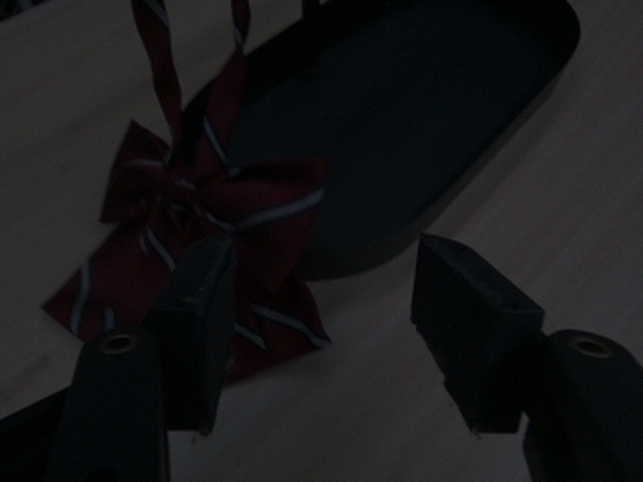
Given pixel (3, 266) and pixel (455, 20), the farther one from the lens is pixel (455, 20).
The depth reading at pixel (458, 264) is 8.9 cm.
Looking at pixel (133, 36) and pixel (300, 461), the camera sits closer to pixel (300, 461).
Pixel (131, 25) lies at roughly 35.1 cm from the camera.
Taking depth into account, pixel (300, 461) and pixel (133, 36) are 33.6 cm apart.
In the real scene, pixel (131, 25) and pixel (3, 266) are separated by 23.2 cm, point to point.
